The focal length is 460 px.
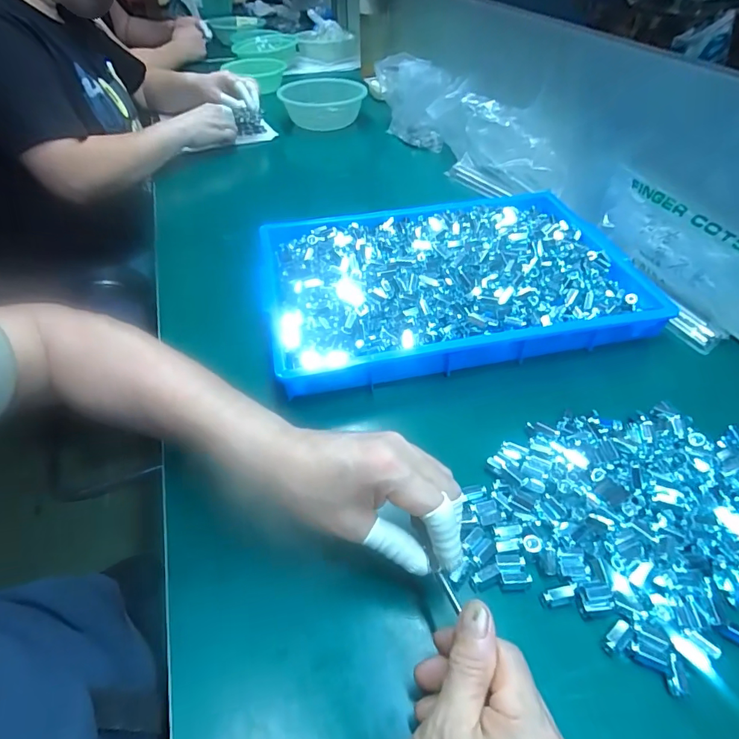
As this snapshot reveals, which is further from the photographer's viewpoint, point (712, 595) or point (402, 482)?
point (712, 595)

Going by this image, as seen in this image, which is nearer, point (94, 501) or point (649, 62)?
point (649, 62)

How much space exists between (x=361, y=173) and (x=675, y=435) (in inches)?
34.07

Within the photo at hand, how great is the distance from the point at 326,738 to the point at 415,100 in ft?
3.162

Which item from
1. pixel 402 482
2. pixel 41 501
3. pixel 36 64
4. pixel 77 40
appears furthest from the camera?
pixel 41 501

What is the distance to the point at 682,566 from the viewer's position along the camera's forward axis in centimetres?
32.3

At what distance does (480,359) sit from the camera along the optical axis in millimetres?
479

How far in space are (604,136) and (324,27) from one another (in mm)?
1071

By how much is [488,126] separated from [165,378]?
670 millimetres

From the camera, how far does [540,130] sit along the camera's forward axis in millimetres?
675

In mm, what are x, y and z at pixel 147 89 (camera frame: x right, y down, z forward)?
(-508, -639, 1043)

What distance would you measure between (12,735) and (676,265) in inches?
27.22

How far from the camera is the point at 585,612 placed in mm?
312

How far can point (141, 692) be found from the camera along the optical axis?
325 millimetres

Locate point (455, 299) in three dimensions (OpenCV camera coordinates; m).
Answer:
(0.089, -0.073, 0.478)

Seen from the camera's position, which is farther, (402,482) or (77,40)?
(77,40)

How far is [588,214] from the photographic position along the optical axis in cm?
61.8

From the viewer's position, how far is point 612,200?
58.9cm

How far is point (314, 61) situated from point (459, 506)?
1.402 metres

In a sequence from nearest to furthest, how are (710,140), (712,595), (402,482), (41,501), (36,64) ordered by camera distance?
1. (402,482)
2. (712,595)
3. (710,140)
4. (36,64)
5. (41,501)

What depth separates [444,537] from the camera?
0.278 m

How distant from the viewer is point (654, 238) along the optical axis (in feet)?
1.745

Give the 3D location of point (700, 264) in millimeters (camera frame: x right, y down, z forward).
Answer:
(352, -112, 487)
